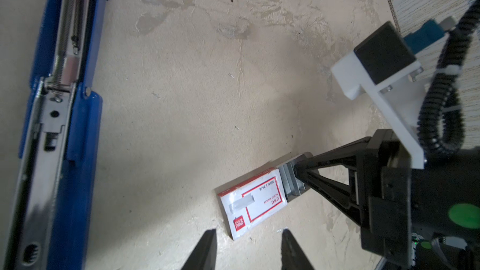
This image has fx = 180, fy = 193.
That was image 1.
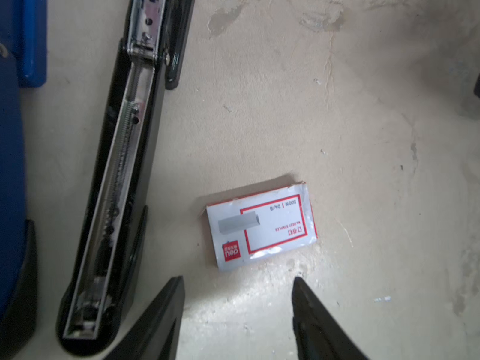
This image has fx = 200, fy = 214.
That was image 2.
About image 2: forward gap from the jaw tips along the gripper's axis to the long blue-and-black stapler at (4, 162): 0.030 m
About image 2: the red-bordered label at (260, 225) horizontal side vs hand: Right
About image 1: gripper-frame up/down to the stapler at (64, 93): 0.061 m up
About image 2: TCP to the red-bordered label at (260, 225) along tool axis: 0.041 m
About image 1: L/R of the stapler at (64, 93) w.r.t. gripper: Left
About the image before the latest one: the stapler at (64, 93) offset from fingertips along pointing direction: 0.046 m
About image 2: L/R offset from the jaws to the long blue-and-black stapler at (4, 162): 0.111 m to the left
